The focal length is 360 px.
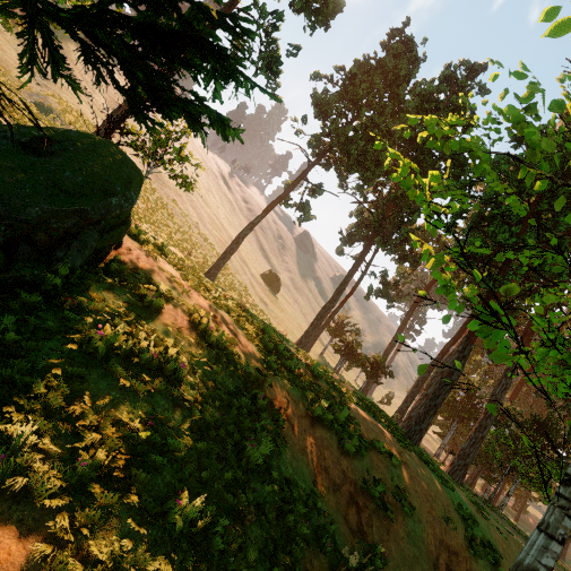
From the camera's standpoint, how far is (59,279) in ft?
22.2

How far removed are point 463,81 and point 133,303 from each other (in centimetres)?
3525

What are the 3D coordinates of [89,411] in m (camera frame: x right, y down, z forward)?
(-2.73, 1.75, 5.09)

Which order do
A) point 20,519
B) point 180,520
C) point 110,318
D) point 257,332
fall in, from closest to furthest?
point 20,519 → point 180,520 → point 110,318 → point 257,332

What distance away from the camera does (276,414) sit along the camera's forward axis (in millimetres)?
8980

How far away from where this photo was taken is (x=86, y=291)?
716 centimetres

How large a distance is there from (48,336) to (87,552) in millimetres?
3472

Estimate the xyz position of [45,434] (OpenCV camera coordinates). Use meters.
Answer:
(-3.07, 1.91, 4.69)

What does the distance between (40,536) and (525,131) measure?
30.8 feet

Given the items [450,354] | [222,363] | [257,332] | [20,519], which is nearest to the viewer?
[20,519]

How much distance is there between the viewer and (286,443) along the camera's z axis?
862cm

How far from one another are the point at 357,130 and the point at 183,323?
21.6m

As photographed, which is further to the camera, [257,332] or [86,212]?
[257,332]

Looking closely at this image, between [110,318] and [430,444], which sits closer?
[110,318]

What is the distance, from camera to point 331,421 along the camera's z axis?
11.2 meters

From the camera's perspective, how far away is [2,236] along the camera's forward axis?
620cm

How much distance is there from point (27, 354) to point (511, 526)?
2912cm

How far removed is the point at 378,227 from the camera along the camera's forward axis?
26802 millimetres

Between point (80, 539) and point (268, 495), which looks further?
point (268, 495)

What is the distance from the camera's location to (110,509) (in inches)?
167

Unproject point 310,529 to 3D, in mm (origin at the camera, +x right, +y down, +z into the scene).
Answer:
(523, 5121, 7683)

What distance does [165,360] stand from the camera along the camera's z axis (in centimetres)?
685

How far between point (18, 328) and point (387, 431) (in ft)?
43.7
